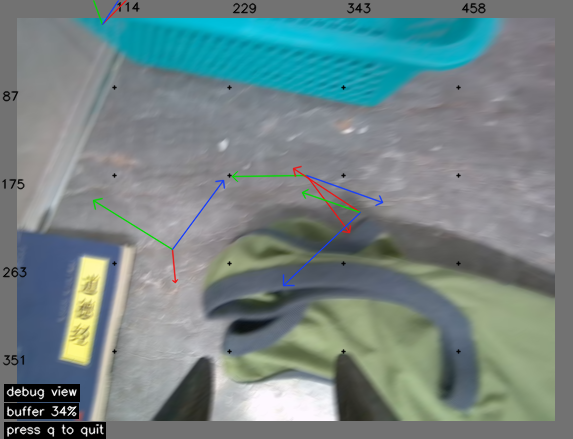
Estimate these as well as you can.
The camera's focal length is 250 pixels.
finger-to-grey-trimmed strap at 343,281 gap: 0.112 m
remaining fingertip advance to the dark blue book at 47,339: 0.114 m
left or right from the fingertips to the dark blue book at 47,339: Left
